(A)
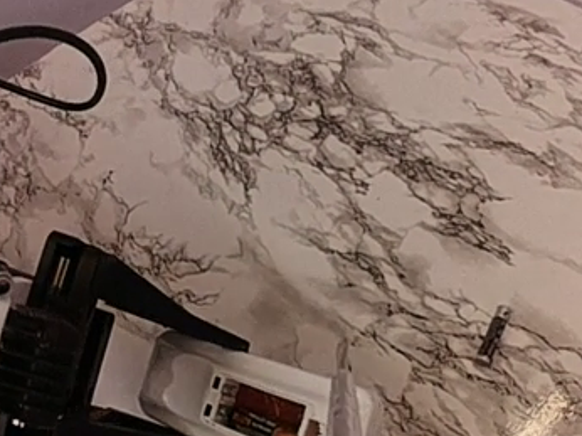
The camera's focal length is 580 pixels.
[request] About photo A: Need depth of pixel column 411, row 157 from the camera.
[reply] 17.8 inches
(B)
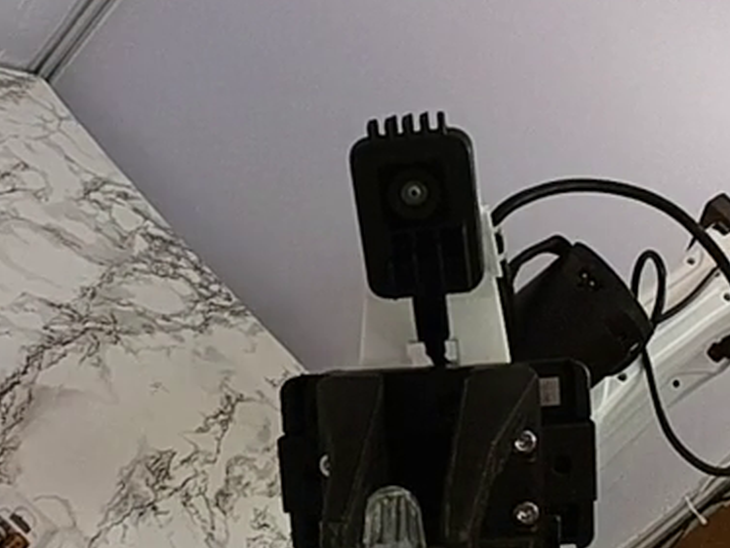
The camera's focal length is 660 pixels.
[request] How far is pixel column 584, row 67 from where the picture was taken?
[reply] 27.6 inches
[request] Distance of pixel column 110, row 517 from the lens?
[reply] 14.5 inches
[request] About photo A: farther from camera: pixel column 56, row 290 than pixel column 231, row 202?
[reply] no
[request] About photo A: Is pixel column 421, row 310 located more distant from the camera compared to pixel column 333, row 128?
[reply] no
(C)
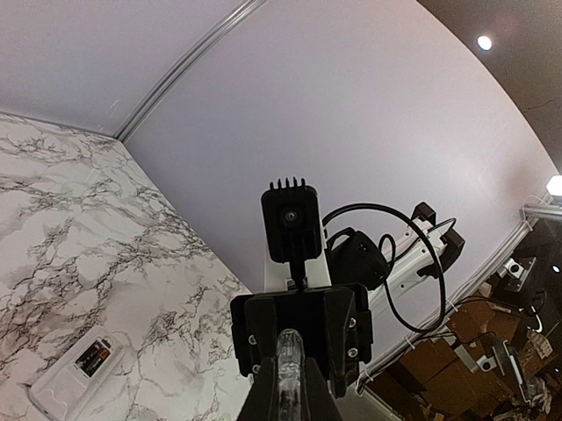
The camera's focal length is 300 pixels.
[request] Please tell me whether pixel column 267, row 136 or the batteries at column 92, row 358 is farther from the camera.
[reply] pixel column 267, row 136
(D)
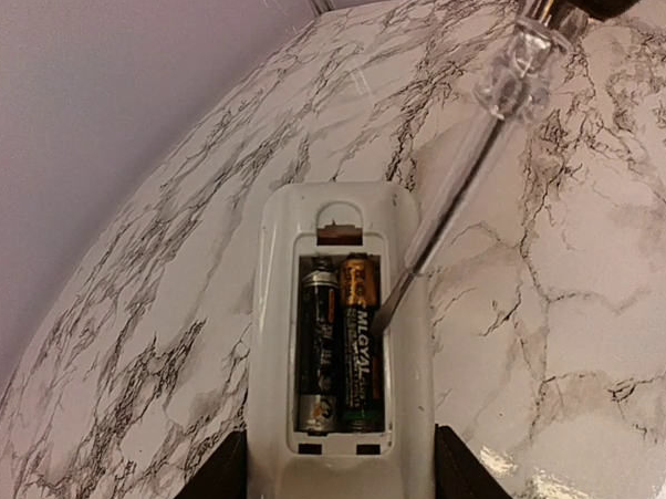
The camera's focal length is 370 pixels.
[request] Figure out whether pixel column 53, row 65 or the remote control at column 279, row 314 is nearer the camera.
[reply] the remote control at column 279, row 314
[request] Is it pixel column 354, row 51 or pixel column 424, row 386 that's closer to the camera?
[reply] pixel column 424, row 386
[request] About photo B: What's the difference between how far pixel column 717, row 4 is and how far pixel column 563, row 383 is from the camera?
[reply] 17.9 inches
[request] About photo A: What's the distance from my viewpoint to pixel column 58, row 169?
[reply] 20.1 inches
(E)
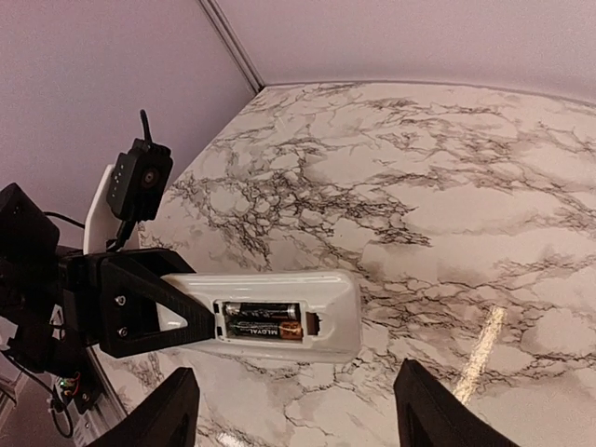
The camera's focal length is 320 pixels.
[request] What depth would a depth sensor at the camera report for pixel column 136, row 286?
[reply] 6.8 inches
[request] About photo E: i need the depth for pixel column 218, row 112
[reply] 31.3 inches
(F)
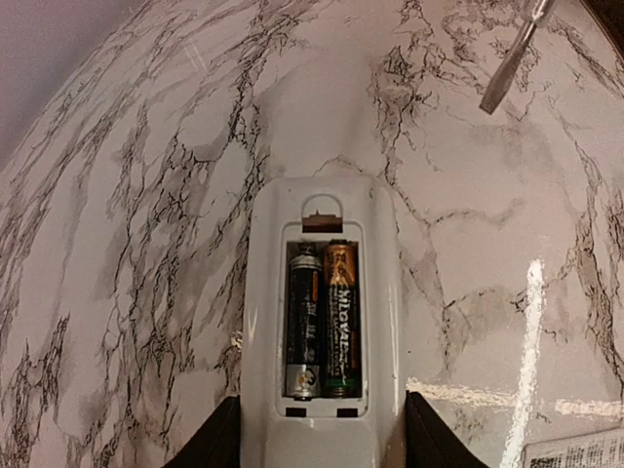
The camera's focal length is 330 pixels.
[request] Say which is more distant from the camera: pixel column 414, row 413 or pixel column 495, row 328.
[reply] pixel column 495, row 328
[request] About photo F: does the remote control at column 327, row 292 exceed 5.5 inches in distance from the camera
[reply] no
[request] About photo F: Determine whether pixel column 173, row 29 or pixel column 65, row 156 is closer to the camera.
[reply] pixel column 65, row 156
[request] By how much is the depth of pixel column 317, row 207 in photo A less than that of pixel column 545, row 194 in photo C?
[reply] 9.1 inches
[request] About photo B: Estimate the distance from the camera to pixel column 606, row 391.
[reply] 13.0 inches
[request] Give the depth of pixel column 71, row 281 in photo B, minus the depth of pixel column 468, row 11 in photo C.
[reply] -35.8 inches
